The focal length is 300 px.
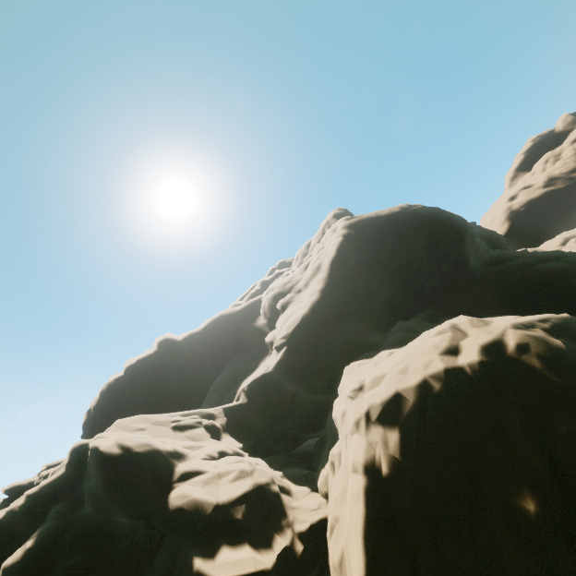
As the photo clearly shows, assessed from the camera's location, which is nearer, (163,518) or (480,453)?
(480,453)

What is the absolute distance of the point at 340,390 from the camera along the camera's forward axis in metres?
13.0

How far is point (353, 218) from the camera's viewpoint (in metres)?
30.1

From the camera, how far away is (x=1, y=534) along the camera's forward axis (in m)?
11.1

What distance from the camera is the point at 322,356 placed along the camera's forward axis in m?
17.7

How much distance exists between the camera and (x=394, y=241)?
24.8 metres

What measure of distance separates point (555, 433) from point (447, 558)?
3726mm

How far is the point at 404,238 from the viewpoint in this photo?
24.5m

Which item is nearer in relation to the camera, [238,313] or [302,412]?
[302,412]

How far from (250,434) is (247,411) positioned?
1.54 m

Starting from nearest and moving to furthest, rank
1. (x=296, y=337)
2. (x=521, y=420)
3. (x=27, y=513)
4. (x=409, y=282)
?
(x=521, y=420) < (x=27, y=513) < (x=296, y=337) < (x=409, y=282)

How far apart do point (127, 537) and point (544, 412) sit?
38.5ft

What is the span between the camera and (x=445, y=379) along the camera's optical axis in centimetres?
895

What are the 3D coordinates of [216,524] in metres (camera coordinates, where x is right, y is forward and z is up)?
(-1.96, 8.11, -6.49)

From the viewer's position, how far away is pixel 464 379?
8.73 meters

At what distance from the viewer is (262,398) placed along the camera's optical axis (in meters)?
18.5

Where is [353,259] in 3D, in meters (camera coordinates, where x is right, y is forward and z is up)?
(5.53, 25.16, 2.37)

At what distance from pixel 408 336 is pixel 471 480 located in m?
8.95

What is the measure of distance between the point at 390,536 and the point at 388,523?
25 cm

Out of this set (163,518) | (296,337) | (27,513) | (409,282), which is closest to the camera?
(163,518)

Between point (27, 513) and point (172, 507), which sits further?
point (27, 513)

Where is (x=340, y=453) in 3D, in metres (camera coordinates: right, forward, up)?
(1.94, 11.04, -6.19)

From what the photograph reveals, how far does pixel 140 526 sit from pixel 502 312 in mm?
22102
